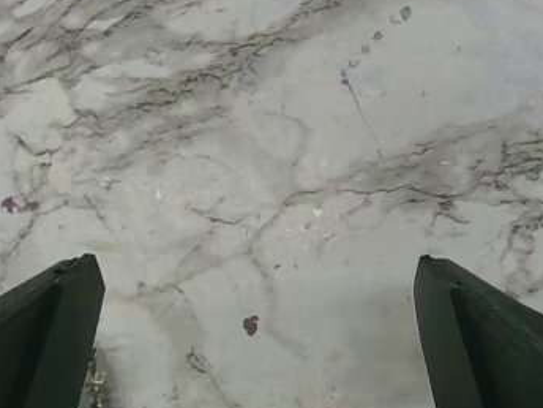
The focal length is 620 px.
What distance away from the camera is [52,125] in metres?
0.330

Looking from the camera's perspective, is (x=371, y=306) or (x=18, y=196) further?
(x=18, y=196)

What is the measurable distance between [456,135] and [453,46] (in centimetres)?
3.9

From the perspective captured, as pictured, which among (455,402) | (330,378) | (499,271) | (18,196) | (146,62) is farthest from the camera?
(18,196)

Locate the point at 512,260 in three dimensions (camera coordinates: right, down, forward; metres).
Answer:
(0.100, 0.023, 0.256)

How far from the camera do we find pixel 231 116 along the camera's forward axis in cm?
29.8

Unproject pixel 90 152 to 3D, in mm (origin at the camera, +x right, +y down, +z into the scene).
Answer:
(-94, -27, 322)

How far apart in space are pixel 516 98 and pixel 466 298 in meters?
0.172

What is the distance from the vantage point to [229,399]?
0.292m

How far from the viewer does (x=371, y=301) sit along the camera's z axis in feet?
0.897

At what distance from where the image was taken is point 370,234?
275 millimetres

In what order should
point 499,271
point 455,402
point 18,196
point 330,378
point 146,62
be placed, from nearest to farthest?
point 455,402 < point 499,271 < point 330,378 < point 146,62 < point 18,196

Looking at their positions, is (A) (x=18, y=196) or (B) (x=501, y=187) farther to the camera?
(A) (x=18, y=196)

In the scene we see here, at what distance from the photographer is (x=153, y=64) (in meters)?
0.313

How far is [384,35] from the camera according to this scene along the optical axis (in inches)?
10.89

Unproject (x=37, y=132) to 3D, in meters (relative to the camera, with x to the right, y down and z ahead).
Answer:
(-0.126, -0.039, 0.333)

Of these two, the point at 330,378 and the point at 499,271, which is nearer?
the point at 499,271

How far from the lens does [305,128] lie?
0.939 feet

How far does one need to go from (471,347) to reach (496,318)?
1.0cm

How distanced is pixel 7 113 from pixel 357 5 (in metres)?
0.198

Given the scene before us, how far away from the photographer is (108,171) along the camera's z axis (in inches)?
12.53

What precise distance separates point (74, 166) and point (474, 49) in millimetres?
205

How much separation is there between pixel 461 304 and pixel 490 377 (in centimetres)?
1.8
